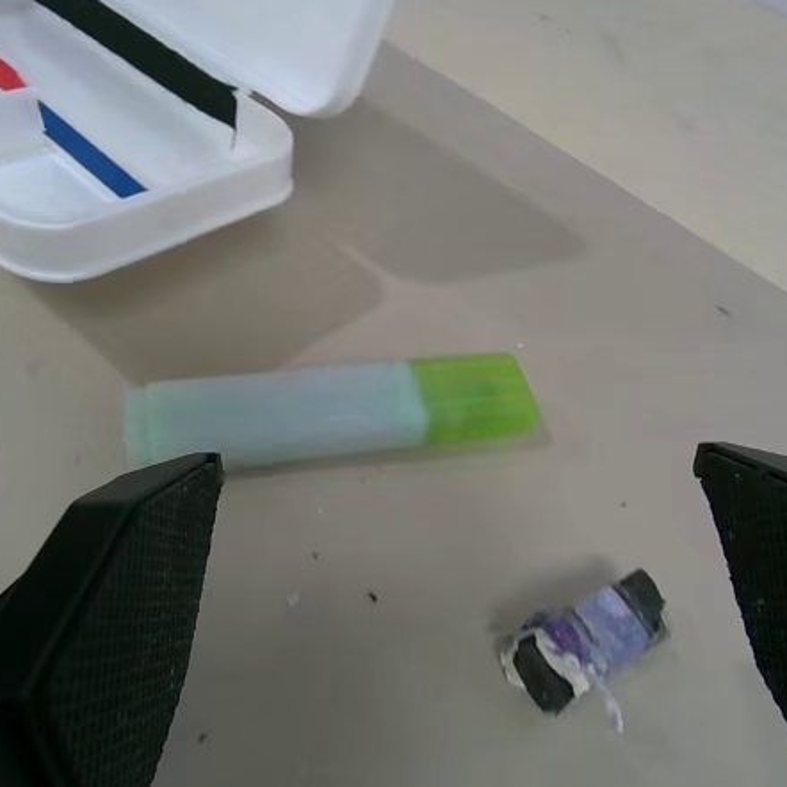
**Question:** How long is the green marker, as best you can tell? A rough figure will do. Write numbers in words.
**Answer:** Eleven centimetres

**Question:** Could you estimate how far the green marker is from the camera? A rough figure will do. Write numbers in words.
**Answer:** Eighteen centimetres

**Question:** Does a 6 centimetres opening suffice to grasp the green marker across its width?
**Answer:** Yep

